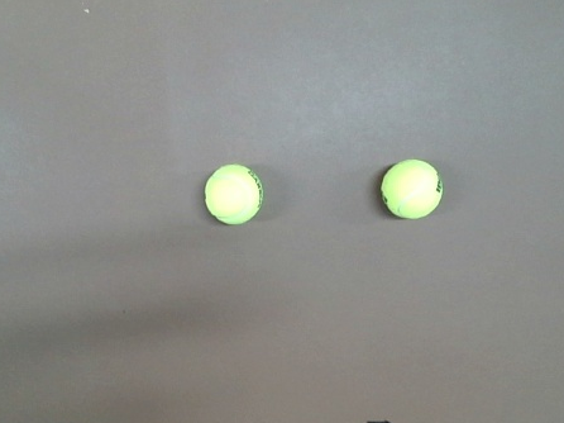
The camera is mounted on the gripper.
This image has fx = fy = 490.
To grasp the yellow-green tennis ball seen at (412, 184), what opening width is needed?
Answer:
I'd say 0.067 m.
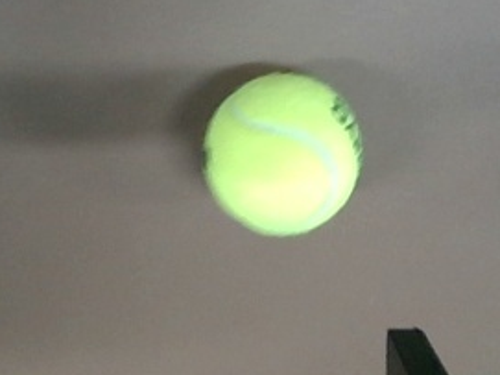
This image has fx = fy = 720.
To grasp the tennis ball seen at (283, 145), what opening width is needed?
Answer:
I'd say 0.063 m.
